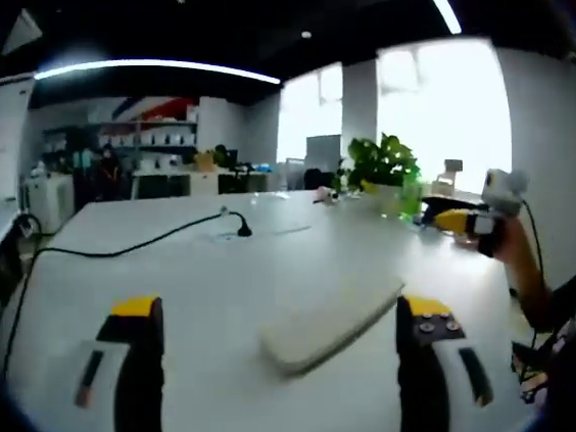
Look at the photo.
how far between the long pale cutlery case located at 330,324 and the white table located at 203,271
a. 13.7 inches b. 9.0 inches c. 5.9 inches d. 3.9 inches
b
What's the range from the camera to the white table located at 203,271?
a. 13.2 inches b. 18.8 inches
a
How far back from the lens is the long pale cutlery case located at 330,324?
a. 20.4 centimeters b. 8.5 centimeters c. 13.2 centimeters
a
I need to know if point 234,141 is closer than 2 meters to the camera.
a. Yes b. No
b
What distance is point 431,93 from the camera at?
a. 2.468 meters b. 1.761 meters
b
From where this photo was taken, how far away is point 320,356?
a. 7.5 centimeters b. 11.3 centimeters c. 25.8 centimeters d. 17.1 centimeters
d
